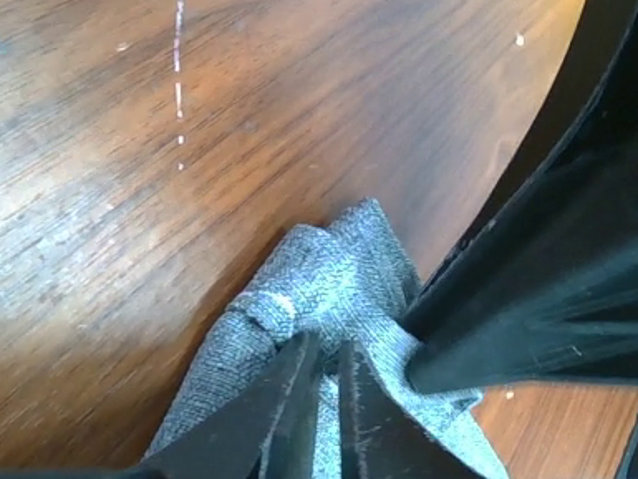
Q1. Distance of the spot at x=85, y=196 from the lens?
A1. 117 mm

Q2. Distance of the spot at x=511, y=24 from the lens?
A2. 238 mm

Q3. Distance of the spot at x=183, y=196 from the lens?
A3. 133 mm

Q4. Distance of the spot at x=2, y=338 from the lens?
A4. 108 mm

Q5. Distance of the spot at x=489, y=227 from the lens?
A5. 145 mm

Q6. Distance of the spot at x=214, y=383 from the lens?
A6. 131 mm

